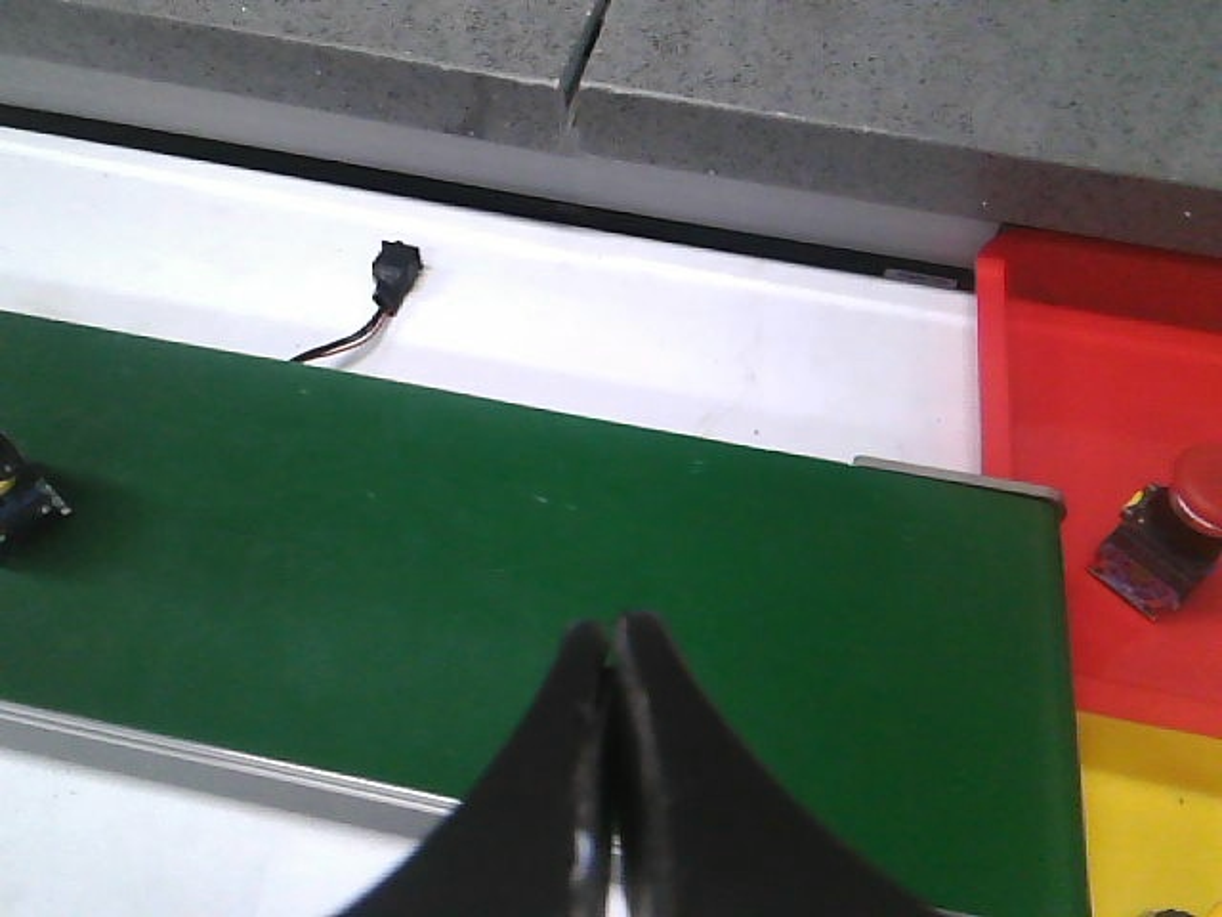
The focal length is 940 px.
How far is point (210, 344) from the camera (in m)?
0.466
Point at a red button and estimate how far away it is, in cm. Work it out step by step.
Position in the image: (1198, 467)
Edge pixels: (1197, 446), (1197, 530)
Size in the image = 530 - 446 = 84 px
True size ≈ 3.2 cm
Depth = focal length * true size / size in the image = 940 * 3.2 / 84 = 35.8 cm
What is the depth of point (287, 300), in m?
0.483
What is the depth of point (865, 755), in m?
0.296
